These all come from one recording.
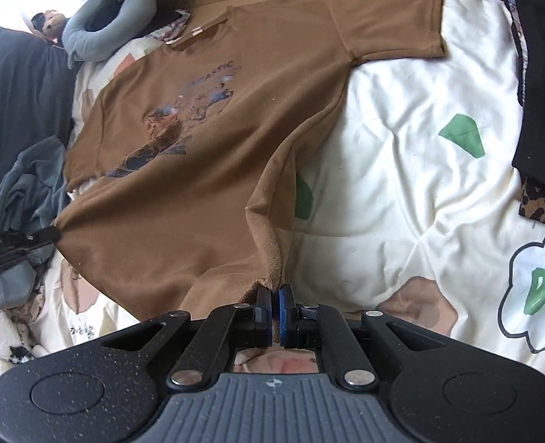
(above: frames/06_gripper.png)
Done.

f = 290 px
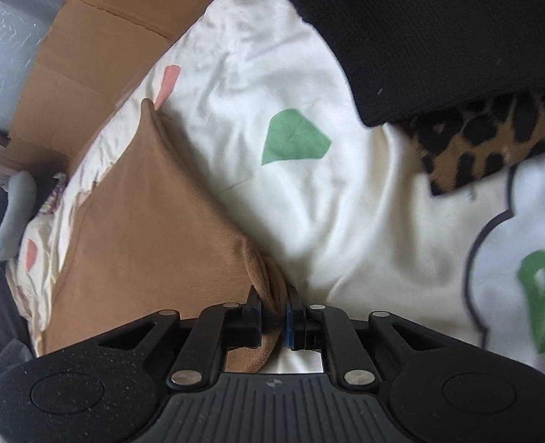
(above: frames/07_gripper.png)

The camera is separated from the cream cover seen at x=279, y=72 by 8.5 inches.
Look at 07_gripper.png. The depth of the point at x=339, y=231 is 6.2 inches.
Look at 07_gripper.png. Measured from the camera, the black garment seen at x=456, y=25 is 3.3 inches away.
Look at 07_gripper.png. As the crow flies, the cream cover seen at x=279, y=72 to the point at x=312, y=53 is 1.3 inches.
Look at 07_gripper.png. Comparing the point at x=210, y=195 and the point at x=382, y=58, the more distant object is the point at x=210, y=195.
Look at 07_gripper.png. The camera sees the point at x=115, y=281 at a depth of 11.1 inches.
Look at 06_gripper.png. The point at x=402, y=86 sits 12.0 inches from the camera.
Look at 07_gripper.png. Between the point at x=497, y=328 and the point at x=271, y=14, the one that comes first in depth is the point at x=497, y=328.
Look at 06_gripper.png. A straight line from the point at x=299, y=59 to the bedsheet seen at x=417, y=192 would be 10.1 inches long.
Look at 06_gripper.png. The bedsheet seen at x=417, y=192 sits 10.5 inches from the camera.
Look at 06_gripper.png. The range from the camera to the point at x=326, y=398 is 2.0 inches.
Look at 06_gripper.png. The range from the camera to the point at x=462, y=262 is 8.7 inches.
